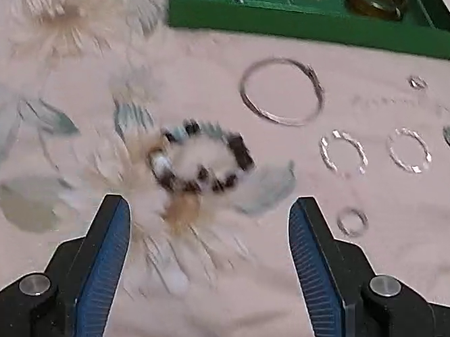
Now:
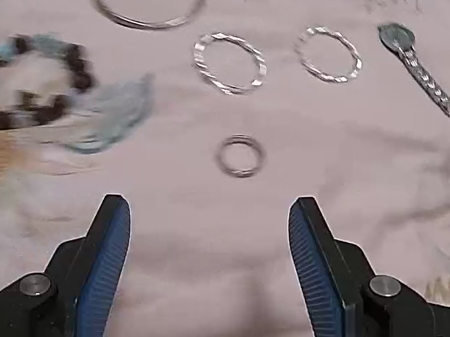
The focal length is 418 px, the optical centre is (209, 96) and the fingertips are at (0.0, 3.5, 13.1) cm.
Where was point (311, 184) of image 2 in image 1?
[392, 244]
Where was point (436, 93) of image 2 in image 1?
out of view
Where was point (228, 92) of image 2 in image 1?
[343, 176]
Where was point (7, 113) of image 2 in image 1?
[192, 183]
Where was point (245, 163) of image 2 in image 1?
[356, 227]
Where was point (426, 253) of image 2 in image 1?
out of view
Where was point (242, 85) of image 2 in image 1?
[352, 171]
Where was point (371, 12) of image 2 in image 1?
[440, 116]
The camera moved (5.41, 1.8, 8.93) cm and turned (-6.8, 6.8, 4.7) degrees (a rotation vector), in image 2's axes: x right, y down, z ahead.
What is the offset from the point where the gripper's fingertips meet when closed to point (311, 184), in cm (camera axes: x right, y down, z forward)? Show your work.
Same point in image 1: (392, 244)
Lens distortion: too large to triangulate
Depth: about 17.8 cm
Right of the camera: about 4.5 cm
Down from the camera: about 3.9 cm
Offset = (right, down, depth) - fingertips = (4.5, 3.9, 17.8) - (0.0, 3.5, 13.1) = (4.5, 0.4, 4.7) cm
If I closed now, would that point be between the fingertips? no
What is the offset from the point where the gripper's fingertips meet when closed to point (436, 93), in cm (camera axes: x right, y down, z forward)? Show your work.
Same point in image 1: out of view, so can't triangulate
Depth: about 22.2 cm
Right of the camera: about 13.5 cm
Down from the camera: about -0.2 cm
Offset = (right, down, depth) - fingertips = (13.5, -0.2, 22.2) - (0.0, 3.5, 13.1) = (13.5, -3.7, 9.1) cm
If I closed now, would that point be between the fingertips? no
